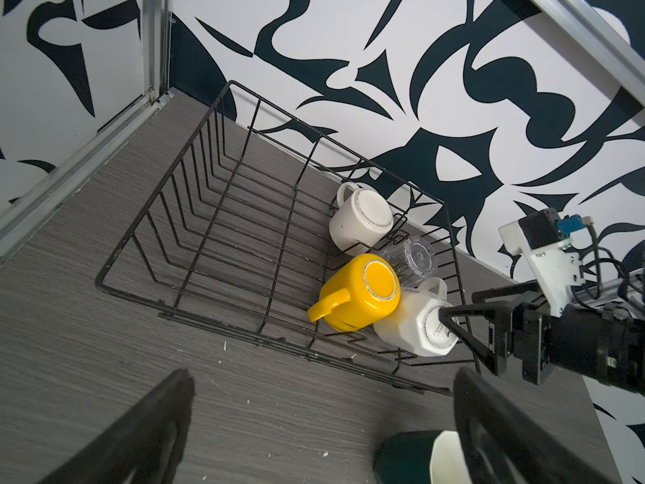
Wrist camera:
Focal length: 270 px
Is the surface at (21, 32) less than 12 centimetres from the camera?
A) No B) Yes
Answer:
A
depth of the surface at (231, 420)
A) 133.6 centimetres B) 81.7 centimetres C) 49.9 centimetres D) 30.5 centimetres
Answer:
D
Tell me which of the surface at (70, 362) and the surface at (313, 171) is more distant from the lens.
A) the surface at (313, 171) B) the surface at (70, 362)
Answer:
A
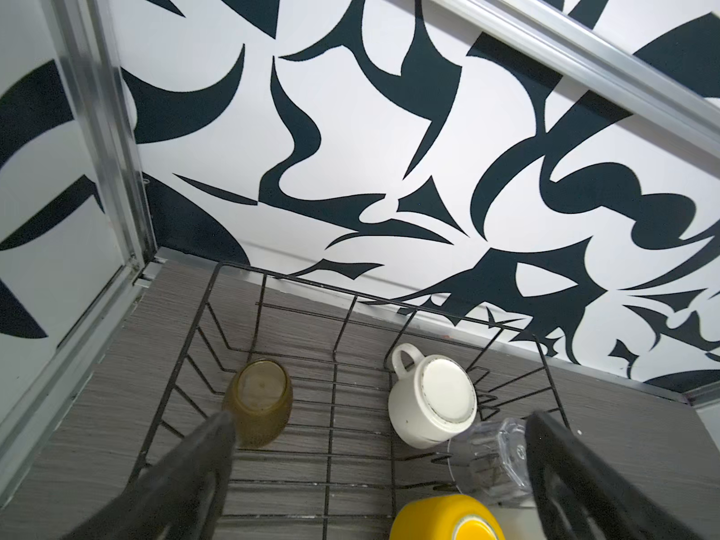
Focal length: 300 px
Is the surface at (408, 357) less than 100 centimetres from the camera?
A) Yes B) No
Answer:
A
depth of the surface at (124, 58)
A) 6.3 centimetres B) 30.0 centimetres C) 13.8 centimetres
Answer:
B
Tell me which of the surface at (574, 445) and the surface at (50, 72) is more distant from the lens.
A) the surface at (50, 72) B) the surface at (574, 445)
Answer:
A
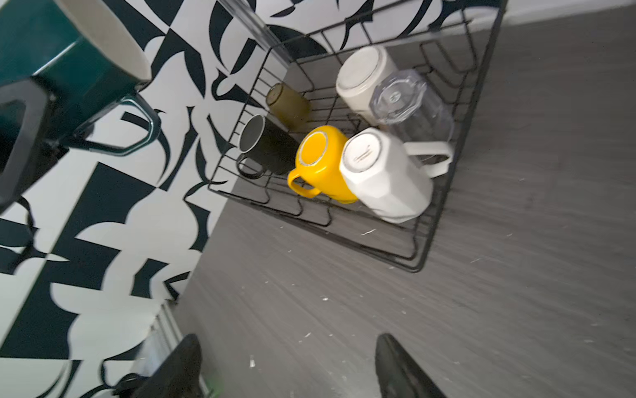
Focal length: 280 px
Is the surface at (4, 357) less than 100 centimetres from the camera?
A) No B) Yes
Answer:
B
depth of the surface at (269, 316)
A) 13.4 centimetres B) 25.7 centimetres C) 7.0 centimetres D) 49.0 centimetres
Answer:
D
Tell me which of the surface at (436, 173) and the surface at (63, 272) is more distant from the lens.
A) the surface at (63, 272) B) the surface at (436, 173)
Answer:
A
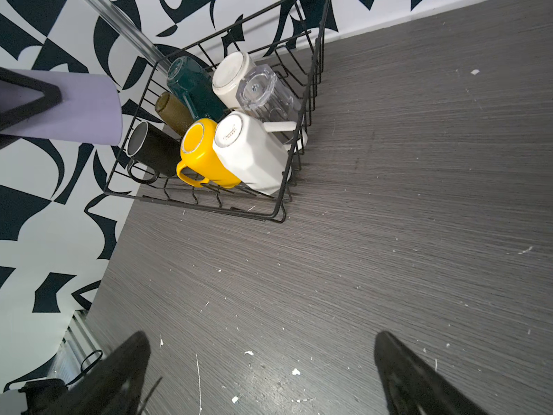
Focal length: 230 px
Is the surface at (235, 140) less than 50 centimetres from the camera?
A) No B) Yes
Answer:
B
depth of the surface at (482, 183)
A) 39.0 centimetres B) 26.9 centimetres C) 82.1 centimetres D) 56.6 centimetres
Answer:
B
Tell me which of the surface at (349, 385) and the surface at (12, 62) is more distant from the lens.
A) the surface at (12, 62) B) the surface at (349, 385)
Answer:
A
